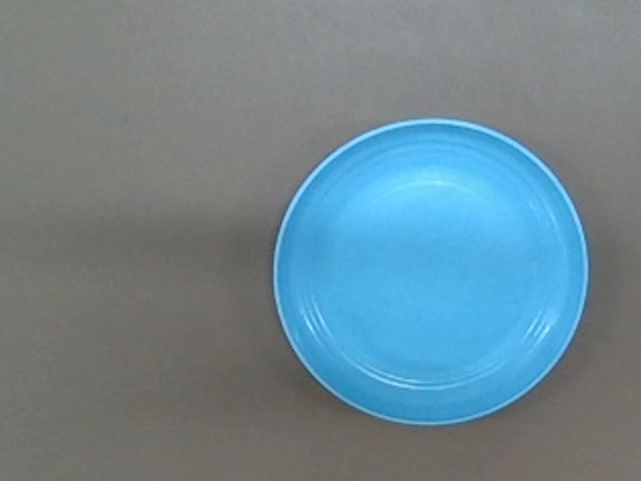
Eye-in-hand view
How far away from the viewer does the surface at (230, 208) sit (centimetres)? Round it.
52
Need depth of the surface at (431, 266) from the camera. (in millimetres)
510
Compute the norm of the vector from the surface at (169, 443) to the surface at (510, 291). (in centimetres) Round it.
26
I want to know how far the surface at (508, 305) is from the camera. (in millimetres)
509
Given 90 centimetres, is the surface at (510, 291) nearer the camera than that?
yes
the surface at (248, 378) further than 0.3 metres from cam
yes
